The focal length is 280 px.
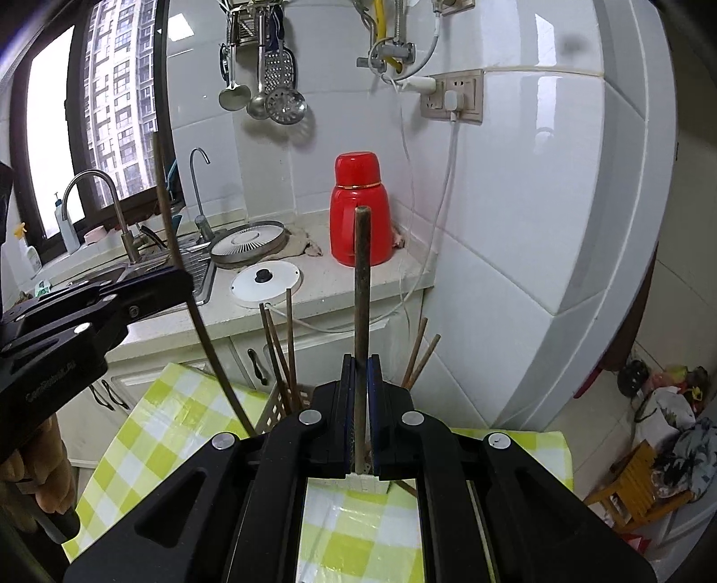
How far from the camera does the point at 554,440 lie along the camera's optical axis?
32.8cm

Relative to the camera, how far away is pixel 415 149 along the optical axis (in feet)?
1.711

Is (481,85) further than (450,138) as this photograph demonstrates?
No

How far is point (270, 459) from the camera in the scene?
0.060 meters

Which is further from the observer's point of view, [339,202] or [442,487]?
[339,202]

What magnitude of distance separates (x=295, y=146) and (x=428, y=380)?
75.6 cm

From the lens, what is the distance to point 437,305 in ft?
1.976

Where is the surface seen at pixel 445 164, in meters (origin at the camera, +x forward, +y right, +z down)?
(0.439, 0.153, -0.237)

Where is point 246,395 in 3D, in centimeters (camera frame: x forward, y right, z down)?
(44.6, -20.4, 17.9)

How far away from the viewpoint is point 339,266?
1.981 feet

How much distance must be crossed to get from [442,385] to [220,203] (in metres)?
0.935

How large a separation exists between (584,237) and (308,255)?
56.5 cm

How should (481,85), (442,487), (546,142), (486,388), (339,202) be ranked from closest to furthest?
(442,487), (546,142), (481,85), (486,388), (339,202)

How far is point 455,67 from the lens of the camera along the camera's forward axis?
313 millimetres

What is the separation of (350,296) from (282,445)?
472 mm

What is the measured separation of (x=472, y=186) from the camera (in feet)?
1.286

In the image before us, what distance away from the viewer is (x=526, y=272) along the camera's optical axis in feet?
1.084

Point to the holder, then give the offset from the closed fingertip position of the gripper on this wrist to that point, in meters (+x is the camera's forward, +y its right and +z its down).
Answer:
(278, 411), offset (0.158, -0.095, 0.094)
